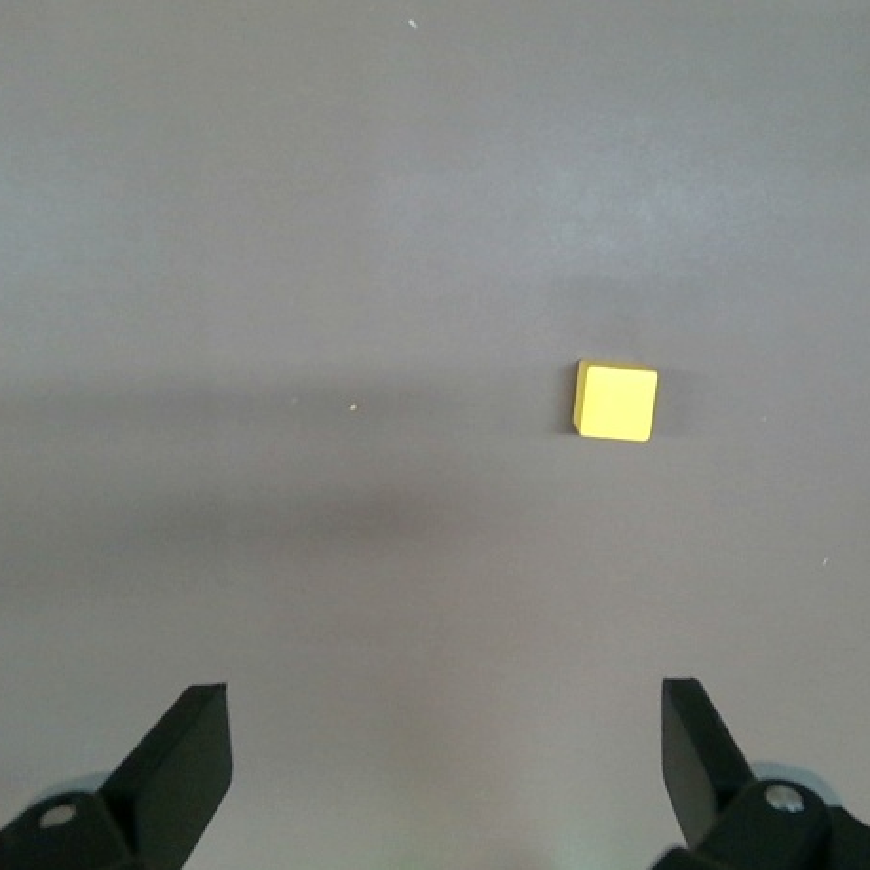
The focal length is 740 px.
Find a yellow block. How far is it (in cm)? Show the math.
Location: (614, 394)
Edges: (577, 397), (654, 405)
Size in pixels = √((654 − 577)² + (405 − 397)²) = 77 px
Actual size ≈ 5.4 cm
Depth = focal length × actual size / size in pixels = 740 × 5.4 / 77 = 51.9 cm
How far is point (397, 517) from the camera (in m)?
0.572
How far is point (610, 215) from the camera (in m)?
0.527
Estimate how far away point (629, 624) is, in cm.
58.8
